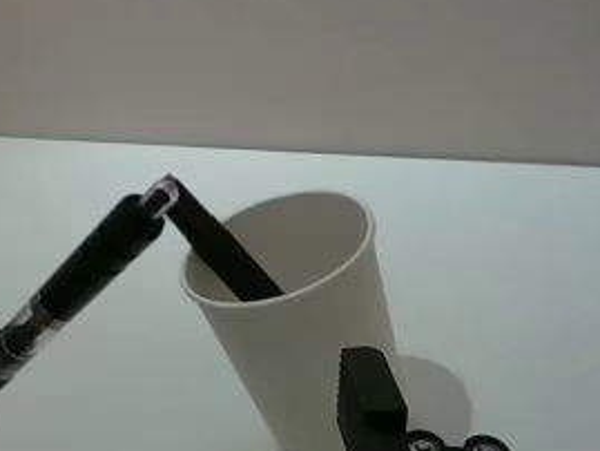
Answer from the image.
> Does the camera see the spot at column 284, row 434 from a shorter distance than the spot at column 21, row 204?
Yep.
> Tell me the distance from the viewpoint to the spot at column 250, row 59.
701 mm.
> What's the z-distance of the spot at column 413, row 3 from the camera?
587 mm.
